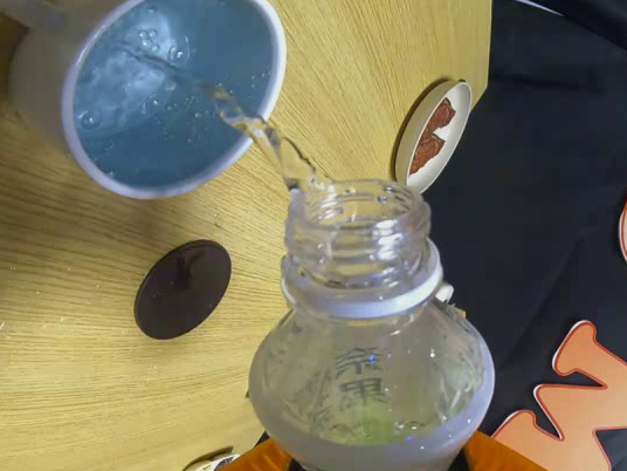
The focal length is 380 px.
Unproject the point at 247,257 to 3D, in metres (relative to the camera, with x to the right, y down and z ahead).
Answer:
(-0.057, 0.020, 0.328)

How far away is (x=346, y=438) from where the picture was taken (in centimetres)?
7.3

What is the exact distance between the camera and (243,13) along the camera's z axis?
0.341 ft

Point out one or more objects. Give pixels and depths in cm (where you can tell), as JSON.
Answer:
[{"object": "cup", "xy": [157, 82], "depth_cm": 13.9}, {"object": "thin clear stream", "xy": [262, 137]}, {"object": "bottle", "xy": [371, 346], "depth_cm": 7.8}]

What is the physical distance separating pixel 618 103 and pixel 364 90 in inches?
28.99

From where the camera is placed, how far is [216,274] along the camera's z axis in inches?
11.86

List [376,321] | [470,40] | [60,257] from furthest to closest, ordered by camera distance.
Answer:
[470,40], [60,257], [376,321]

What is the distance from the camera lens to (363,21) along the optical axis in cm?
24.8

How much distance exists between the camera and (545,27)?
2.371ft

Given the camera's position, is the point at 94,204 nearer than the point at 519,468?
No

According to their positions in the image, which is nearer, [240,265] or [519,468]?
[519,468]

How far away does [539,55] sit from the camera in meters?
0.715

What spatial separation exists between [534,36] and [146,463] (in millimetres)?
1216

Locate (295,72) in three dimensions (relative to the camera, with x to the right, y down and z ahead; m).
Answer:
(-0.016, -0.124, 0.235)

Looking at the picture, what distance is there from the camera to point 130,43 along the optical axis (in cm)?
12.4

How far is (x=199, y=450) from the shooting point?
480 millimetres

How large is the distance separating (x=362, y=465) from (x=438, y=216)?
0.652 m

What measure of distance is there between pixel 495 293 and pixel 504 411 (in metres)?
0.240
